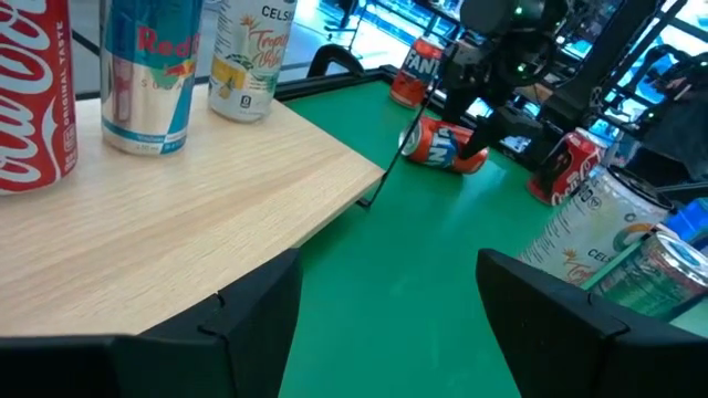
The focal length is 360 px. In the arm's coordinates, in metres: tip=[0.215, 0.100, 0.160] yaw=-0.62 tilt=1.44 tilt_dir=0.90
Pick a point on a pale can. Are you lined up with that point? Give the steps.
Pale can: pixel (254, 23)
Going straight down, the gripper lands: below the picture
Offset right in the picture: about -0.105 m
Offset up in the picture: about 0.210 m
Picture right, in the arm's axes = (cos(yaw), sin(yaw)) = (cos(-0.62), sin(-0.62)) = (0.814, -0.581)
Picture up, in the arm's axes = (-sin(yaw), cos(yaw)) = (0.581, 0.814)
Move = offset right * picture right + offset up * picture up = -0.105 * (0.814, -0.581) + 0.210 * (0.581, 0.814) = (0.037, 0.232) m
Goal = tip + move = (0.215, 0.100) + (0.037, 0.232) = (0.252, 0.332) m
Length of the move = sqrt(0.037^2 + 0.232^2) = 0.235 m
Lined up (within 0.02 m)? 0.235 >= 0.02, so no
